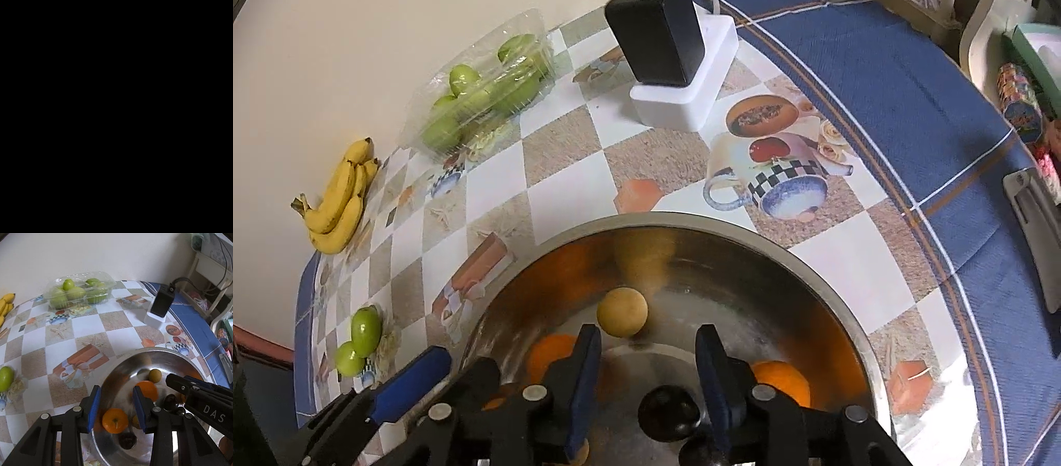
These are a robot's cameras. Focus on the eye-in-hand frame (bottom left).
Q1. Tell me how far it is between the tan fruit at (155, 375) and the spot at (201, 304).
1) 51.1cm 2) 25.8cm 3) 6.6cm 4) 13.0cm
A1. 1) 51.1cm

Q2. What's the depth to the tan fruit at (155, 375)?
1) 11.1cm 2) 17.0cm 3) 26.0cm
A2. 2) 17.0cm

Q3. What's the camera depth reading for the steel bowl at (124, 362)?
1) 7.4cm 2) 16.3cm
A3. 2) 16.3cm

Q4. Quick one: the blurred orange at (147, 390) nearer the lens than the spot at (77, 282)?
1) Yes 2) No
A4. 1) Yes

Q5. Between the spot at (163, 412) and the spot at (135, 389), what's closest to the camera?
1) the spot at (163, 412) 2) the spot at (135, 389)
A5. 1) the spot at (163, 412)

